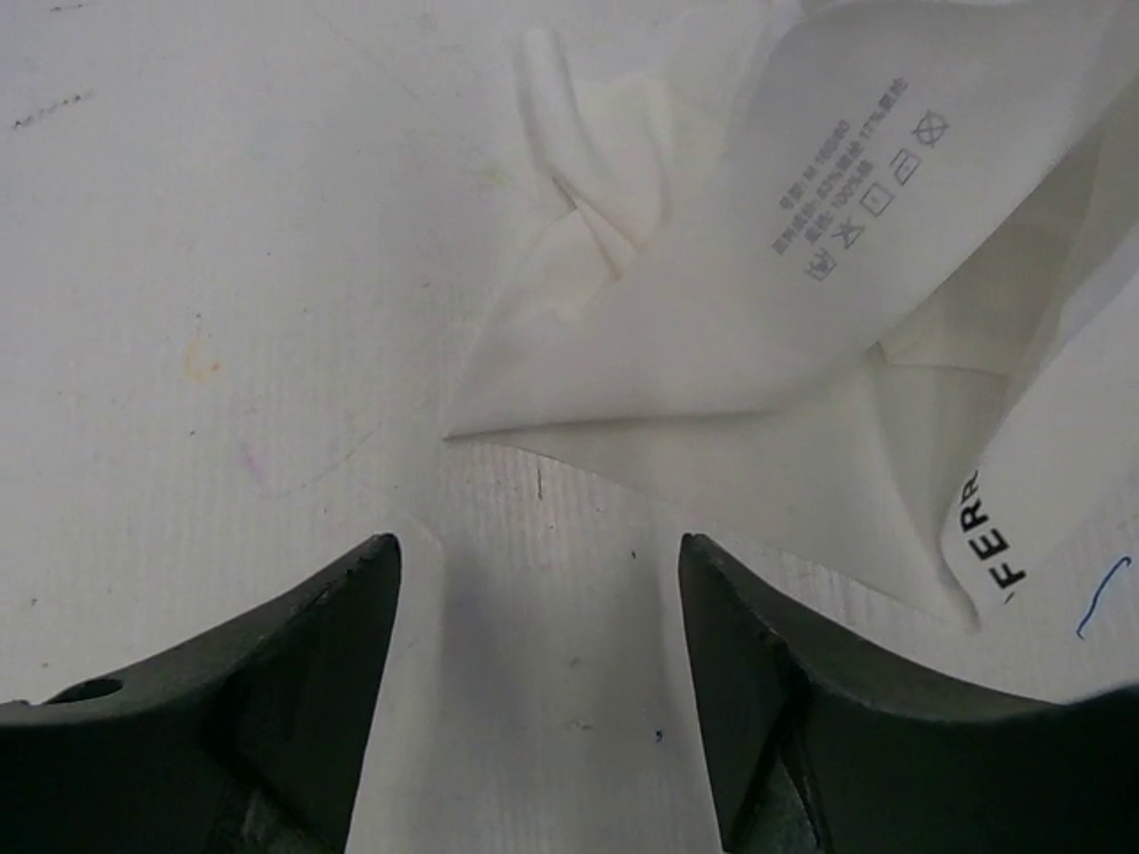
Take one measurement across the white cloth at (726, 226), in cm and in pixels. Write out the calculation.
Real size ≈ 13.7 cm
Endpoints: (553, 180), (1044, 312)
Apparent size = √((1044 - 553)² + (312 - 180)²) = 508 px
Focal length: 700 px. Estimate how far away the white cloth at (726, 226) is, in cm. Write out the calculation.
Distance = focal length × real size / apparent size = 700 × 13.7 / 508 = 18.9 cm
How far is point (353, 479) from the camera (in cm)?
18.6
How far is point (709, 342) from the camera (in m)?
0.177
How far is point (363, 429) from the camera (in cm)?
18.8
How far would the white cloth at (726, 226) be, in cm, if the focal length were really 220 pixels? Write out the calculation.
Distance = focal length × real size / apparent size = 220 × 13.7 / 508 = 5.9 cm
